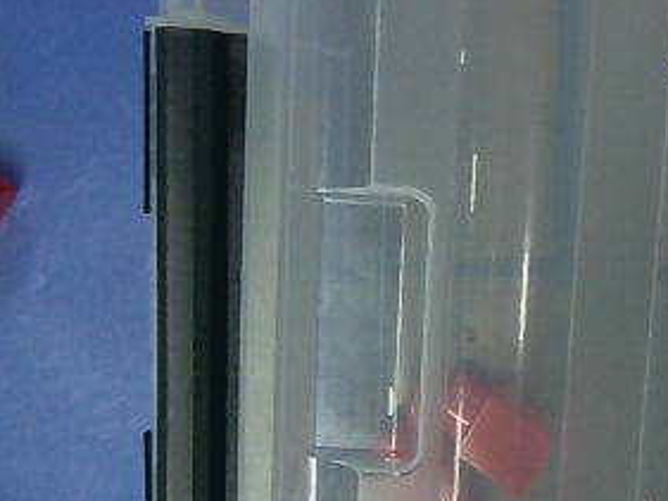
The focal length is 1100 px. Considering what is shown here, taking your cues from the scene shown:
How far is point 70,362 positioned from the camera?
51.7 centimetres

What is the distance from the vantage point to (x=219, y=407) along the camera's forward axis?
0.32 meters

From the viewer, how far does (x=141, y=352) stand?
20.10 inches

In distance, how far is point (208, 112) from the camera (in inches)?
12.46

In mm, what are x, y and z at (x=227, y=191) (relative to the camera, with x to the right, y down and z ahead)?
(-30, -17, 321)

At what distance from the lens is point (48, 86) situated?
19.96 inches

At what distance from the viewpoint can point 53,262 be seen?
0.51m

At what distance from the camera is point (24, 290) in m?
0.52

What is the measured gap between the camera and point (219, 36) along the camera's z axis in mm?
316

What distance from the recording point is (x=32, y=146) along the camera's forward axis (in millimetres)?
511
